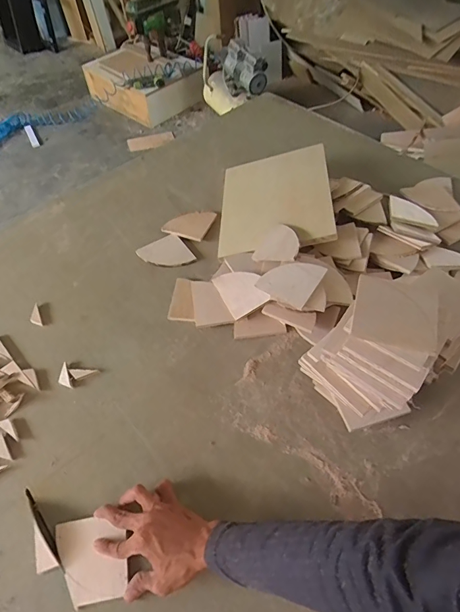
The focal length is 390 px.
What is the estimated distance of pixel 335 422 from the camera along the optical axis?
0.632m

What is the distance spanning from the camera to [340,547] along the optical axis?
14.82 inches

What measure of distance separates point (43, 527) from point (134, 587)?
15.9 cm

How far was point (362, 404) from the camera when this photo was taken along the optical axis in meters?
0.559

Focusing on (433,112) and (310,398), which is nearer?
(310,398)

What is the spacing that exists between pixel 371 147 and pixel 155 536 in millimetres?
1005

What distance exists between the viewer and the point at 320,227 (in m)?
0.805

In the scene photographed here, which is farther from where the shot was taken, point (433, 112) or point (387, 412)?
point (433, 112)

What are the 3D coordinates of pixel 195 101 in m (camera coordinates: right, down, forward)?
(-0.231, -1.371, 2.625)

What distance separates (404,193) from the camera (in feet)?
3.042

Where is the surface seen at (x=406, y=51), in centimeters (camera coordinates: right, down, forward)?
(94.1, -136.3, 209.8)

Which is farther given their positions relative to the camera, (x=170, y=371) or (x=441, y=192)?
(x=441, y=192)

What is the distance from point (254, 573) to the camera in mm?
436

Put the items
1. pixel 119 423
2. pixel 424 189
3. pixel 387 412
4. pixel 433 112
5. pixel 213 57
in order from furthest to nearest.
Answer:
1. pixel 213 57
2. pixel 433 112
3. pixel 424 189
4. pixel 119 423
5. pixel 387 412

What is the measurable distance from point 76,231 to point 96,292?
20.7 centimetres

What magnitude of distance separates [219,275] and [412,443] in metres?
0.458

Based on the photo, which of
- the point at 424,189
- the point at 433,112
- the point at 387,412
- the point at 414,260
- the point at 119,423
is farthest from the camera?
the point at 433,112

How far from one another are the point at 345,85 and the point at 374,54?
0.791 ft

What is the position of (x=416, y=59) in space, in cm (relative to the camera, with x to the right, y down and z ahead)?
(96.1, -126.9, 202.2)

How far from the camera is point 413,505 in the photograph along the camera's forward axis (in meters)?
0.563

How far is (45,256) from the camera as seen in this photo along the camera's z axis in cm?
88.7

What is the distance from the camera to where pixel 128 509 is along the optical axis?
0.550 meters

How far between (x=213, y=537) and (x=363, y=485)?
0.236 meters
